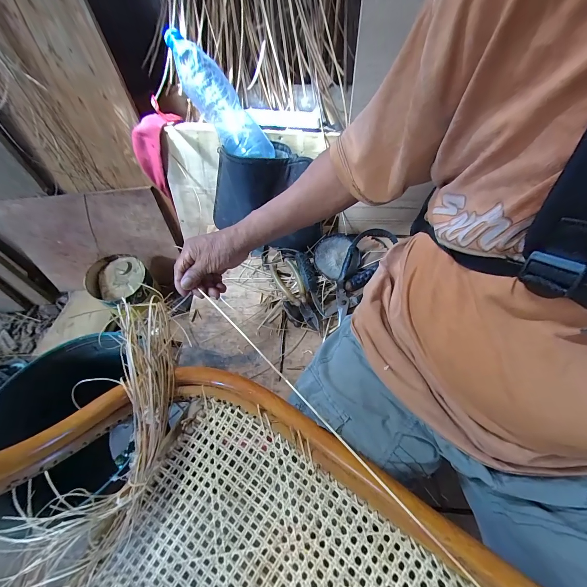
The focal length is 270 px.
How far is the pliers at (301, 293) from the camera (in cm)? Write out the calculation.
Opposite edges: (284, 255), (308, 327)
Physical span across the line of sight ≈ 14.7 cm
Apparent span = √((308 - 284)² + (327 - 255)²) = 76 px
Distance from the camera = focal length × physical span / apparent span = 270 × 14.7 / 76 = 52.2 cm
